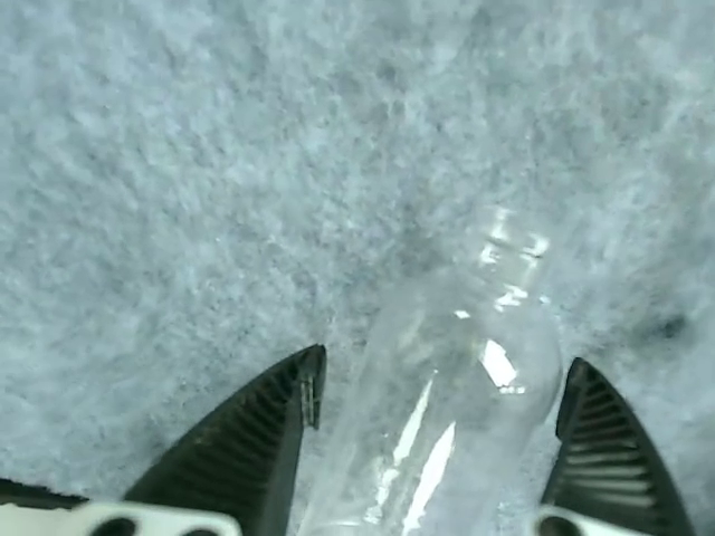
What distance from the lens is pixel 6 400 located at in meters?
0.141

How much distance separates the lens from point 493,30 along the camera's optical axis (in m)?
0.103

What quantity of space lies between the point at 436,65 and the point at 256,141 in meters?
0.042

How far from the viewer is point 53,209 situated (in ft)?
0.389

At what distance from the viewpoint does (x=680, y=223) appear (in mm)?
118

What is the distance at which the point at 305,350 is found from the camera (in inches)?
4.87

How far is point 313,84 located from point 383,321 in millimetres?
59

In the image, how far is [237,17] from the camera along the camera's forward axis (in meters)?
0.102

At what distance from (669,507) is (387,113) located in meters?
0.089

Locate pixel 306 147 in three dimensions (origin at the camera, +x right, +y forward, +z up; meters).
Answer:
(-0.014, 0.112, 0.027)

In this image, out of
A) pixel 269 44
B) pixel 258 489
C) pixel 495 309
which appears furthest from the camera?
pixel 495 309

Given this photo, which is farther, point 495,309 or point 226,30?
point 495,309

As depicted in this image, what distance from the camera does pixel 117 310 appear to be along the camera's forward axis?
0.423 ft

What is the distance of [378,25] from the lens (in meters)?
0.102

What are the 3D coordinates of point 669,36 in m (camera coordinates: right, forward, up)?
(0.061, 0.103, 0.048)

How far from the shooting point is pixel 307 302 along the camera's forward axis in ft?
0.415

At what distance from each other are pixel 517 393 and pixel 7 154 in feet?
0.445

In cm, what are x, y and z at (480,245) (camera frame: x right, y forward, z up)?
(2.6, 12.0, 0.6)

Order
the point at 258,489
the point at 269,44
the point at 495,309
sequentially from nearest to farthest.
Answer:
the point at 258,489 → the point at 269,44 → the point at 495,309

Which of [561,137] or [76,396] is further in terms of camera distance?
[76,396]

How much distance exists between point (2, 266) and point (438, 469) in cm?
12.4

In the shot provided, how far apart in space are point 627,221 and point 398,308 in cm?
5.8

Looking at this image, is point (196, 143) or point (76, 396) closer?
point (196, 143)
